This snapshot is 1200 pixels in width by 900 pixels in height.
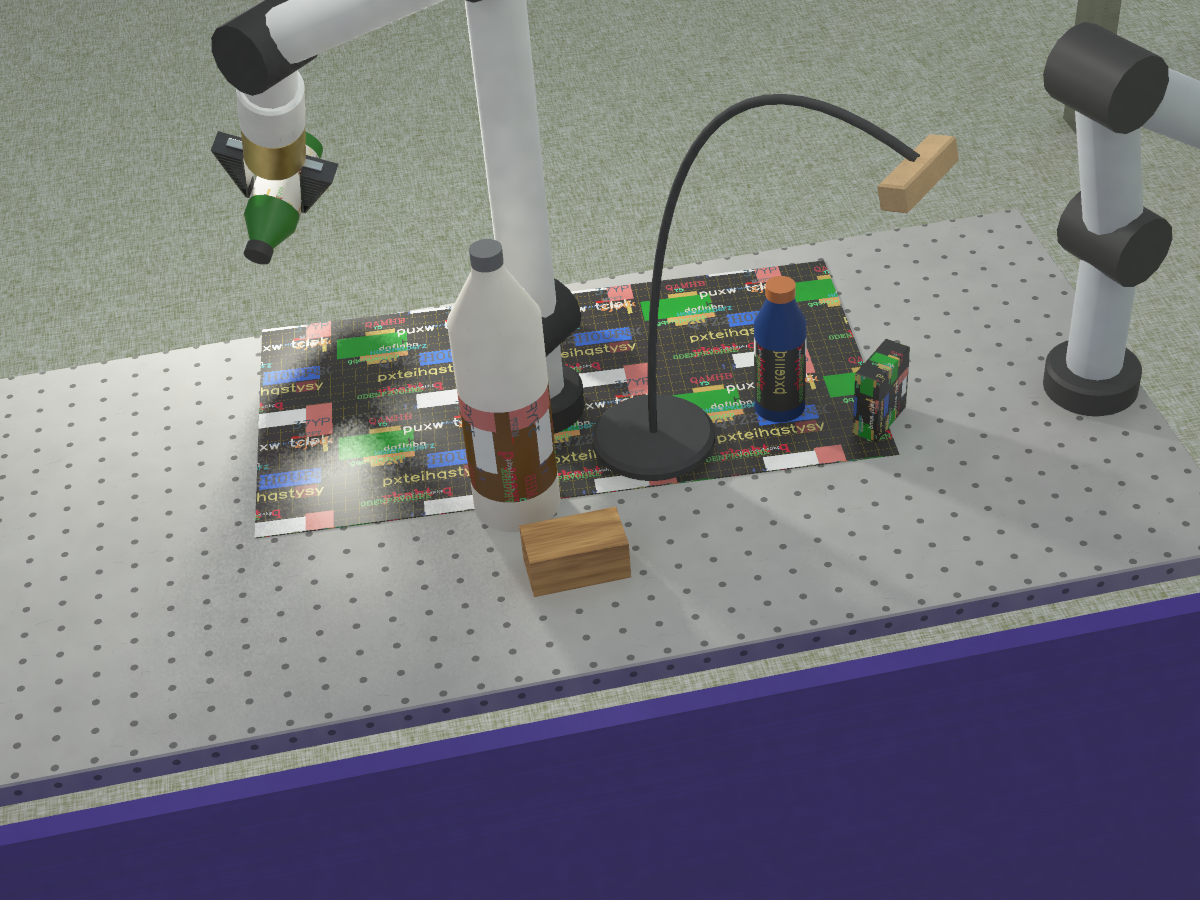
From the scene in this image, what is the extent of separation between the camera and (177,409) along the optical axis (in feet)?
6.354

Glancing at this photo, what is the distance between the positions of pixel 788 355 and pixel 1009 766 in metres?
0.476

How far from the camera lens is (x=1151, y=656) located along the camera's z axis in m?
1.504

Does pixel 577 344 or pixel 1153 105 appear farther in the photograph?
pixel 577 344

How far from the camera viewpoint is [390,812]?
4.715 feet

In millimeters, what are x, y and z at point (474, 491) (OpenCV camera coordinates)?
(-125, 41, 1749)

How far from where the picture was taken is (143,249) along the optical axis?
3.354m

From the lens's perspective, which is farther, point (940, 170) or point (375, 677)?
point (375, 677)

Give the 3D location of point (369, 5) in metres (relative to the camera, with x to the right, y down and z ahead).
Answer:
(-0.208, -0.402, 1.590)

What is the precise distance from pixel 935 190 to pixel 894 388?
1.622 metres

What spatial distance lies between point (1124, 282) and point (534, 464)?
0.603 meters

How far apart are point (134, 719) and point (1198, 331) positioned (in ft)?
6.659

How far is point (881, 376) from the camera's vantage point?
1773mm

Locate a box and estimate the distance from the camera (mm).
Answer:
(880, 390), 1777 mm

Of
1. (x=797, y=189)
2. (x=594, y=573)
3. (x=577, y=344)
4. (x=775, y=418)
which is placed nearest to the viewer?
(x=594, y=573)

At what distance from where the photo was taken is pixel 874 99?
11.826ft

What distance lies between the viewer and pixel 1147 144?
3.414 meters

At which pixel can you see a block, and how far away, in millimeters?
[575, 551], 1664 millimeters

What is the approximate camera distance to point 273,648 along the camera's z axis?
165.6cm
